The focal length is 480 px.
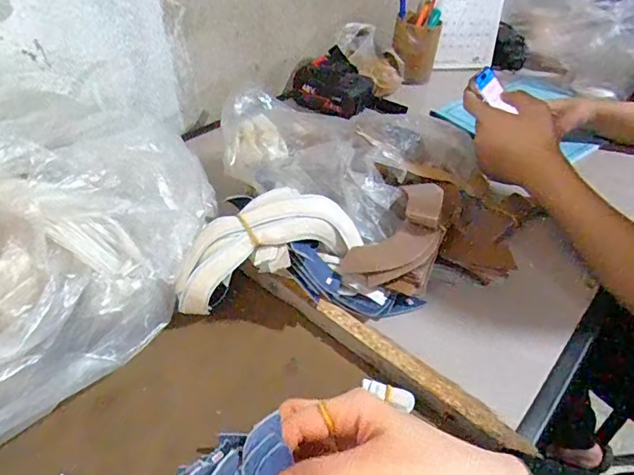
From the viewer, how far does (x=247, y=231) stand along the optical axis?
43.6 cm

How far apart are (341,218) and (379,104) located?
1.163ft

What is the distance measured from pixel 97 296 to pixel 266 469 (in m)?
0.217

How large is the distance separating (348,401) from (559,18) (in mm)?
1036

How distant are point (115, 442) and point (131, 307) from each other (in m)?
0.108

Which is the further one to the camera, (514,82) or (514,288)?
(514,82)

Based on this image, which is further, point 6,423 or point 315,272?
point 315,272

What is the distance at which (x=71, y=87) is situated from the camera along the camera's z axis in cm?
54.7

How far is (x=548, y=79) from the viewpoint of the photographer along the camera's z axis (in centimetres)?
96.6

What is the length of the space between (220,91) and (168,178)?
36.2cm

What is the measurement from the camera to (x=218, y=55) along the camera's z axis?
27.62 inches

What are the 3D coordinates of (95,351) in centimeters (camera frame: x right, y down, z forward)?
(-17.8, 9.2, 38.5)

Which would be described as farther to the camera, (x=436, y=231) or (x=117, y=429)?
(x=436, y=231)

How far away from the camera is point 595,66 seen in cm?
95.7

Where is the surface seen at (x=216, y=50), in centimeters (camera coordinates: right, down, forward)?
(-14.5, -27.1, 69.5)

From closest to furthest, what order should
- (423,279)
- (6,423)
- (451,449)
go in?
1. (451,449)
2. (6,423)
3. (423,279)

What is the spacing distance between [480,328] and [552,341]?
0.215 ft

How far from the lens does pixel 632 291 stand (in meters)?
0.485

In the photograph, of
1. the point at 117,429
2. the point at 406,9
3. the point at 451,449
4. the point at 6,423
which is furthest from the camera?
the point at 406,9

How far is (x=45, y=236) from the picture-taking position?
33.2cm

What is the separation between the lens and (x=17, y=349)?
0.996 ft

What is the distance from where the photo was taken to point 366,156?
0.485m

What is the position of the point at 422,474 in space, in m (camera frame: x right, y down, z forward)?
(0.055, 0.123, 0.248)
